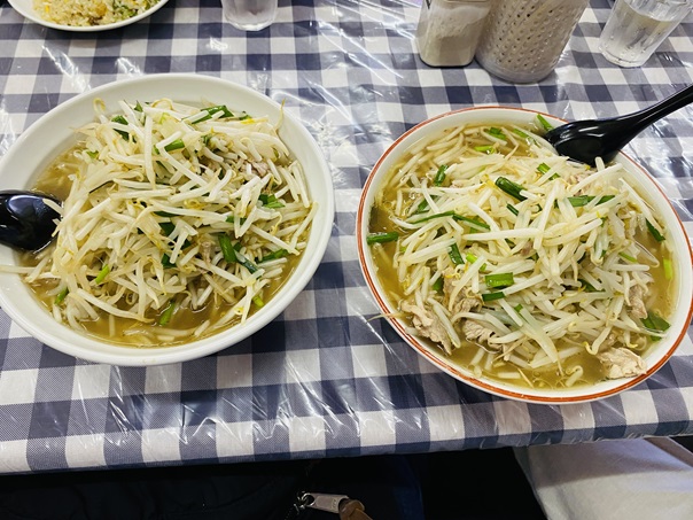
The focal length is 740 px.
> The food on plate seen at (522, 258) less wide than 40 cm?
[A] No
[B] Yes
B
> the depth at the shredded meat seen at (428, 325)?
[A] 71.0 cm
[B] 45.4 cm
B
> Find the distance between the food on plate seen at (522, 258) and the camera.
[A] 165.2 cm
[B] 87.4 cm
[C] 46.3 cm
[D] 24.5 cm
C
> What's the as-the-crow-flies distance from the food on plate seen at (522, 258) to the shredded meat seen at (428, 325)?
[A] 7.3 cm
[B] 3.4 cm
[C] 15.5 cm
A
